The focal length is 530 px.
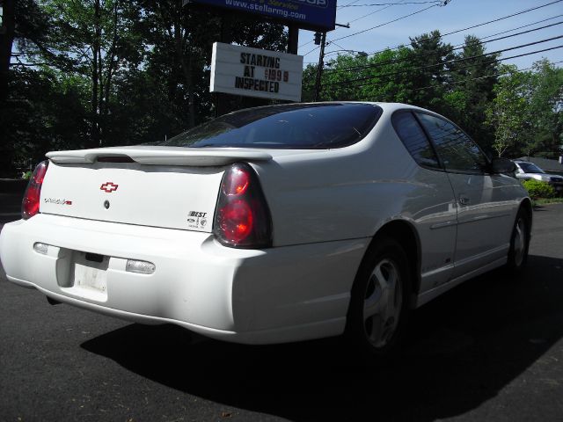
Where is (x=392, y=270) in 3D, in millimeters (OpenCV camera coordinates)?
(665, 355, 3160)

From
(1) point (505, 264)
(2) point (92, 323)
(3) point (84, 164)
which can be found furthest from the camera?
(1) point (505, 264)

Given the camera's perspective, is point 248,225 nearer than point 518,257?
Yes

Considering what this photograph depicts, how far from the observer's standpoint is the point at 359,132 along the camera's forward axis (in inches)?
126

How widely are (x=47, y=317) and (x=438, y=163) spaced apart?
3.02m

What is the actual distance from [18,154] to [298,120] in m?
22.0

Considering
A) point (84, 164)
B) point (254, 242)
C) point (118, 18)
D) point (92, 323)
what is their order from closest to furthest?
1. point (254, 242)
2. point (84, 164)
3. point (92, 323)
4. point (118, 18)

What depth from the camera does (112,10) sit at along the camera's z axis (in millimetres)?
31547

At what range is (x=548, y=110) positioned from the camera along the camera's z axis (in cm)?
7656

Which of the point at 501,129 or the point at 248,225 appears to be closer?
the point at 248,225

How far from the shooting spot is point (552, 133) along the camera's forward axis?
75062 millimetres

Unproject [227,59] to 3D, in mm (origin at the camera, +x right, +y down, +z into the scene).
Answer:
(-1475, -4138, 14422)

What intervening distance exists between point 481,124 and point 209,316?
6545 cm

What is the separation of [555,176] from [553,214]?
413 inches

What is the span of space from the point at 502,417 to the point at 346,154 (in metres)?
1.51

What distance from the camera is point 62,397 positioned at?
8.37ft

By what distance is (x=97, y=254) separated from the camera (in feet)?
8.71

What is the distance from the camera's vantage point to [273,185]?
2.45m

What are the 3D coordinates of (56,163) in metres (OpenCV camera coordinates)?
(-1.38, -0.29, 3.25)

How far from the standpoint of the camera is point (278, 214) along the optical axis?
2.43 m

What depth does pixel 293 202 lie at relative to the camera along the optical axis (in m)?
2.50

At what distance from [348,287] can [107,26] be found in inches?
1263
